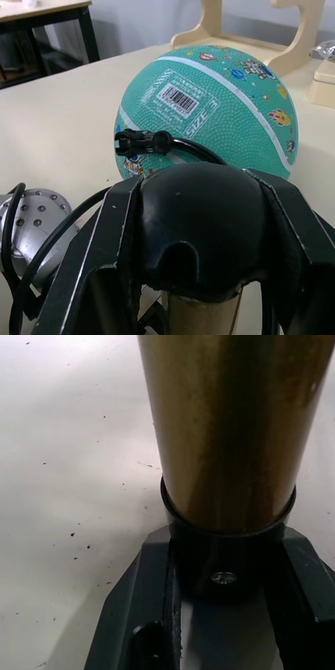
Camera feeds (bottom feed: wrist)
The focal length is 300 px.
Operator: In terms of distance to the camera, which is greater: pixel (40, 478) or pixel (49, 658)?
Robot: Pixel (40, 478).
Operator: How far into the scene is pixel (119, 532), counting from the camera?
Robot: 4.3 inches.
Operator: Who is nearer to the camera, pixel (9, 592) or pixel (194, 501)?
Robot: Pixel (194, 501).
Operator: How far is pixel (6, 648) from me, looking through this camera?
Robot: 3.4 inches.
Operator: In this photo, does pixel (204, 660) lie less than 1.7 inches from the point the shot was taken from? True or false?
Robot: False.
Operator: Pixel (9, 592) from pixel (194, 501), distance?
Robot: 2.8 inches.
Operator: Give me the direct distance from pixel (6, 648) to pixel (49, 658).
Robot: 0.5 inches.
